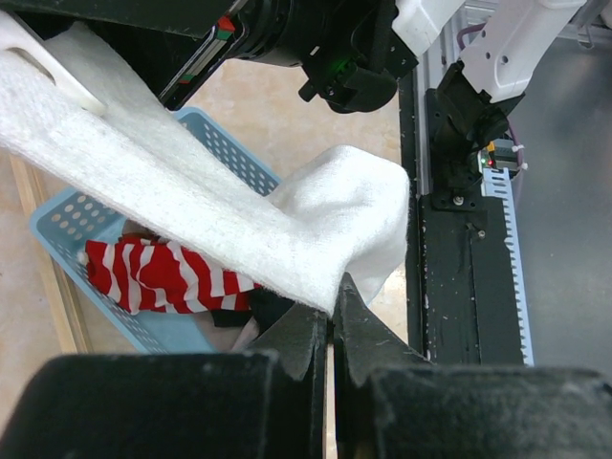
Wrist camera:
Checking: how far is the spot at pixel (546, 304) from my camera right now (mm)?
493 millimeters
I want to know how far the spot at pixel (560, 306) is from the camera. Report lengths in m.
0.493 meters
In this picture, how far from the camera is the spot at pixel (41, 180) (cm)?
51.8 centimeters
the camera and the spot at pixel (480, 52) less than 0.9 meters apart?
yes
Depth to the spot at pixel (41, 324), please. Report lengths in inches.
17.8 inches
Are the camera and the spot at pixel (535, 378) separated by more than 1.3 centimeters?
yes
